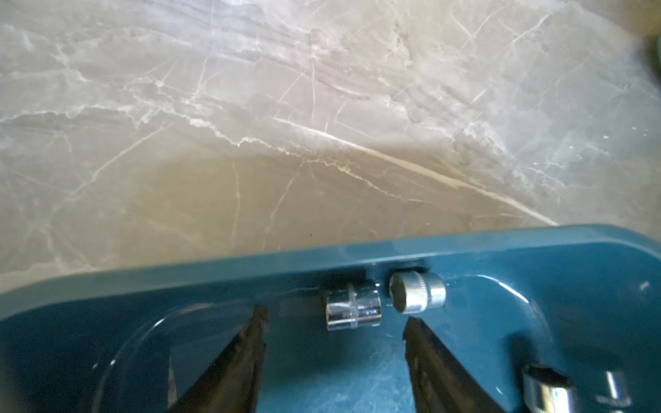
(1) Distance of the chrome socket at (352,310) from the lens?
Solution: The range from the camera to the chrome socket at (352,310) is 103 mm.
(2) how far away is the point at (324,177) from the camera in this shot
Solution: The scene depth at the point at (324,177) is 132 mm.
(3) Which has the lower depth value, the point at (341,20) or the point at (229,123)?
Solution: In the depth comparison of the point at (341,20) and the point at (229,123), the closer one is the point at (229,123).
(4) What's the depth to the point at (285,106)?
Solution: From the viewpoint of this photo, the point at (285,106) is 138 mm away.
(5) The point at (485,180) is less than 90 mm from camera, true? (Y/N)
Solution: N.
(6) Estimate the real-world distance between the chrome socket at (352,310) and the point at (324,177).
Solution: As the crow flies, the chrome socket at (352,310) to the point at (324,177) is 66 mm.
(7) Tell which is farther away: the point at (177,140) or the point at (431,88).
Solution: Of the point at (177,140) and the point at (431,88), the more remote from the camera is the point at (431,88).
